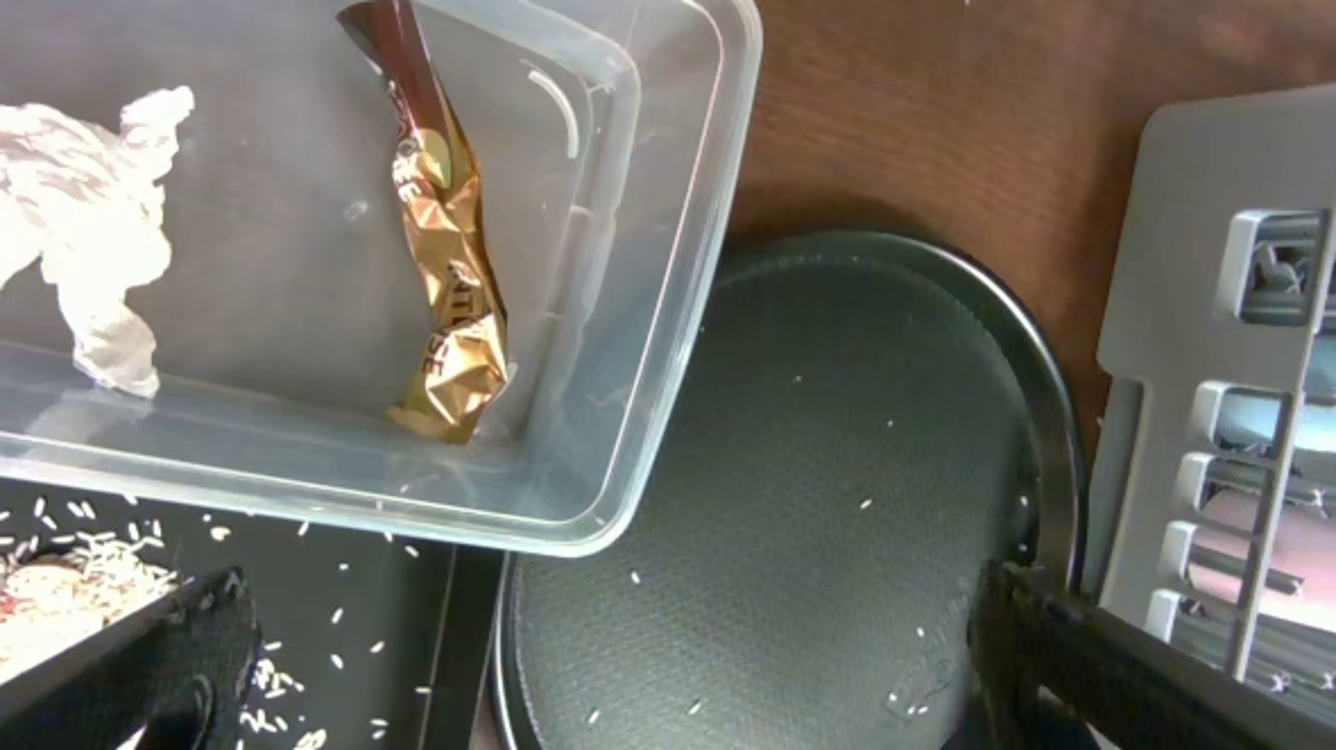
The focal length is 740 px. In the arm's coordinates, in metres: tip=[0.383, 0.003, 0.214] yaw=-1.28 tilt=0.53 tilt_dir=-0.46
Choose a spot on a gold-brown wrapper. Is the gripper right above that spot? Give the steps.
Gold-brown wrapper: pixel (460, 379)
Where the gripper would land: (423, 393)
Offset right in the picture ≈ 0.013 m
Offset up in the picture ≈ 0.005 m
Picture right, in the arm's axes = (cos(yaw), sin(yaw)) = (cos(-1.28), sin(-1.28)) = (0.287, -0.958)
Picture up, in the arm's axes = (-sin(yaw), cos(yaw)) = (0.958, 0.287)
Move = offset right × picture right + offset up × picture up = 0.013 × (0.287, -0.958) + 0.005 × (0.958, 0.287) = (0.009, -0.011) m
Target = tip + move = (0.383, 0.003) + (0.009, -0.011) = (0.392, -0.008) m
Distance to move = √(0.009² + (-0.011)²) = 0.014 m
Lined up (within 0.02 m)? 0.014 < 0.02, so yes
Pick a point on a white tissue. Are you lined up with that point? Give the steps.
White tissue: pixel (41, 191)
Where the gripper would land: (423, 393)
Offset right in the picture ≈ -0.110 m
Offset up in the picture ≈ 0.067 m
Picture right, in the arm's axes = (cos(yaw), sin(yaw)) = (cos(-1.28), sin(-1.28)) = (0.287, -0.958)
Picture up, in the arm's axes = (-sin(yaw), cos(yaw)) = (0.958, 0.287)
Move = offset right × picture right + offset up × picture up = -0.110 × (0.287, -0.958) + 0.067 × (0.958, 0.287) = (0.033, 0.125) m
Target = tip + move = (0.383, 0.003) + (0.033, 0.125) = (0.416, 0.128) m
Distance to move = √(0.033² + 0.125²) = 0.129 m
Lined up (within 0.02 m)? 0.129 ≥ 0.02, so no
